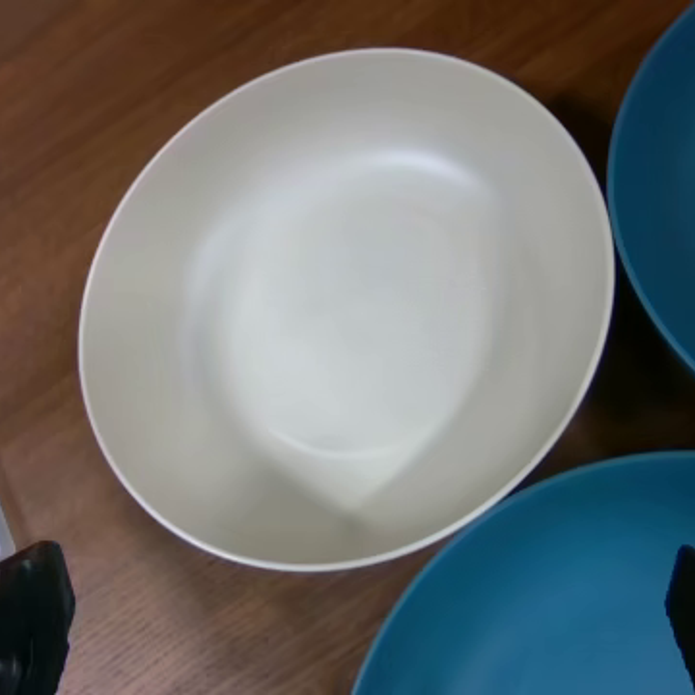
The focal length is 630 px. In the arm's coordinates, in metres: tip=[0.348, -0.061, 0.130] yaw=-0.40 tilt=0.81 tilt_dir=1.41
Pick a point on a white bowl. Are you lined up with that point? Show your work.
White bowl: at (350, 282)
Spot straight below the gripper: (473, 575)
Error right in the image ≈ -0.052 m
Error up in the image ≈ 0.121 m
Image right, in the arm's axes = (cos(yaw), sin(yaw)) = (cos(-0.40), sin(-0.40)) = (0.921, -0.389)
Image up, in the arm's axes = (-sin(yaw), cos(yaw)) = (0.389, 0.921)
Move = error right × image right + error up × image up = -0.052 × (0.921, -0.389) + 0.121 × (0.389, 0.921) = (-0.001, 0.132) m
Goal = tip + move = (0.348, -0.061) + (-0.001, 0.132) = (0.347, 0.071) m
Distance to move = √((-0.001)² + 0.132²) = 0.132 m
Lined up (within 0.02 m)? 0.132 ≥ 0.02, so no
